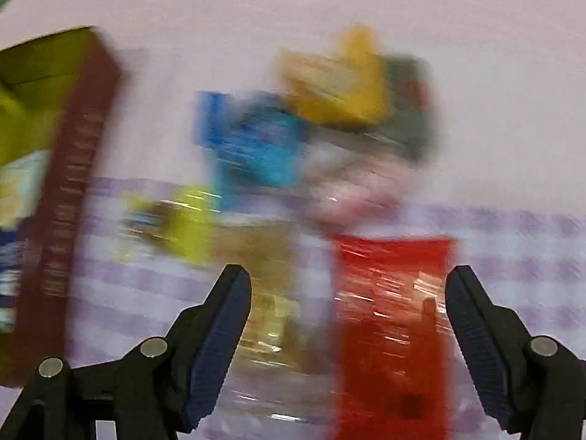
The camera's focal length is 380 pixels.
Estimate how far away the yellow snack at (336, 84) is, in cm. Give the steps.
True span: about 5.6 cm
Edge pixels: (289, 101), (384, 68)
Apparent span = sqrt((384 - 289)^2 + (101 - 68)^2) = 101 px
Distance from the camera = focal length * true span / apparent span = 380 * 5.6 / 101 = 21.1 cm
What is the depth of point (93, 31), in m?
0.20
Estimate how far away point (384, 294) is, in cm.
17.5
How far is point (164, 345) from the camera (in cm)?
7.3
